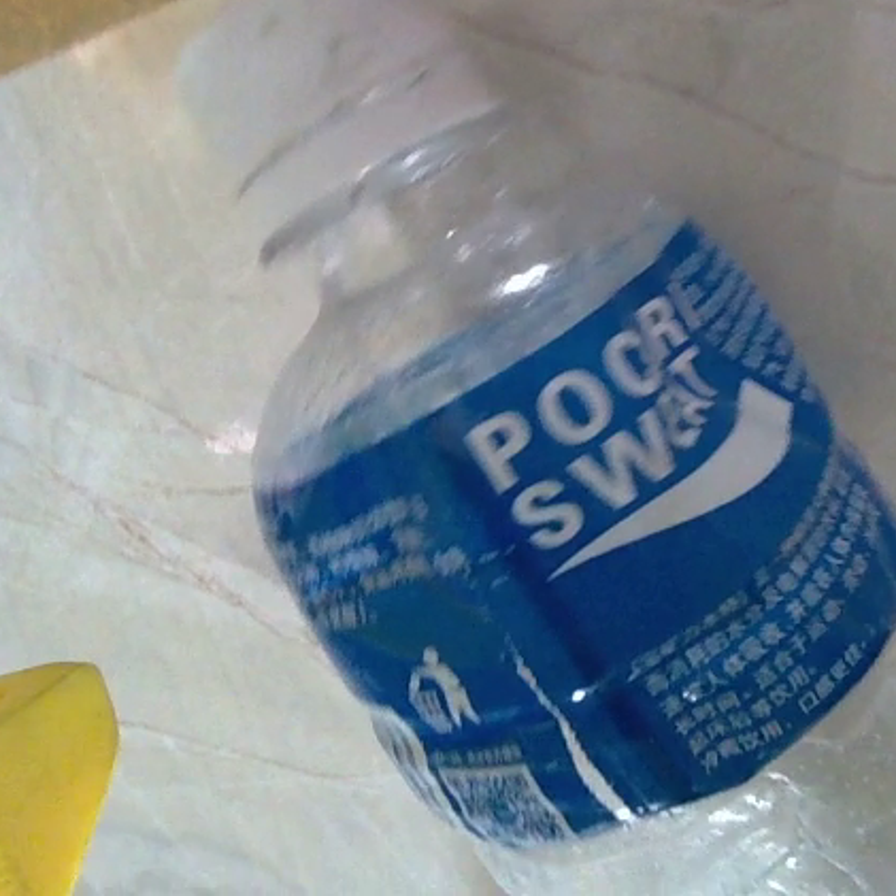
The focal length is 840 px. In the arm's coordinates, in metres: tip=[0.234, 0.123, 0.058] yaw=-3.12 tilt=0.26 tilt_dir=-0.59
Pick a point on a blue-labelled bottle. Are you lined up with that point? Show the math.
Blue-labelled bottle: at (579, 533)
Where the gripper would land: (525, 703)
Offset right in the picture ≈ 0.009 m
Offset up in the picture ≈ 0.028 m
Picture right, in the arm's axes = (cos(yaw), sin(yaw)) = (cos(-3.12), sin(-3.12)) = (-1.000, -0.022)
Picture up, in the arm's axes = (-sin(yaw), cos(yaw)) = (0.022, -1.000)
Move = offset right × picture right + offset up × picture up = 0.009 × (-1.000, -0.022) + 0.028 × (0.022, -1.000) = (-0.008, -0.028) m
New position = tip + move = (0.234, 0.123) + (-0.008, -0.028) = (0.226, 0.095) m
Distance to move = √((-0.008)² + (-0.028)²) = 0.029 m
Lined up (within 0.02 m)? 0.029 ≥ 0.02, so no
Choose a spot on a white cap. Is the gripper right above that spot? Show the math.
White cap: at (324, 71)
Where the gripper would land: (525, 703)
Offset right in the picture ≈ -0.040 m
Offset up in the picture ≈ 0.069 m
Picture right, in the arm's axes = (cos(yaw), sin(yaw)) = (cos(-3.12), sin(-3.12)) = (-1.000, -0.022)
Picture up, in the arm's axes = (-sin(yaw), cos(yaw)) = (0.022, -1.000)
Move = offset right × picture right + offset up × picture up = -0.040 × (-1.000, -0.022) + 0.069 × (0.022, -1.000) = (0.042, -0.068) m
New position = tip + move = (0.234, 0.123) + (0.042, -0.068) = (0.276, 0.055) m
Distance to move = √(0.042² + (-0.068)²) = 0.080 m
Lined up (within 0.02 m)? 0.080 ≥ 0.02, so no
